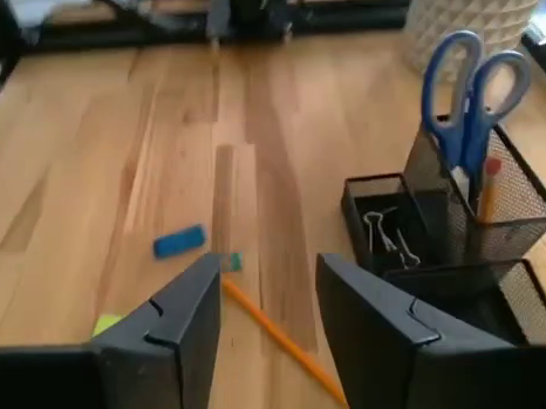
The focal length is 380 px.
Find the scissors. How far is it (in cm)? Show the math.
Pixel: (463, 133)
Edge pixels: (421, 88), (495, 123)
Size in pixels = sqrt((495 - 421)^2 + (123 - 88)^2) = 82 px
True size ≈ 5.7 cm
Depth = focal length * true size / size in pixels = 380 * 5.7 / 82 = 26.4 cm
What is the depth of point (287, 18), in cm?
53.4
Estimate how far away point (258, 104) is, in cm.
46.4
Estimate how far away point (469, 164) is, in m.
0.264
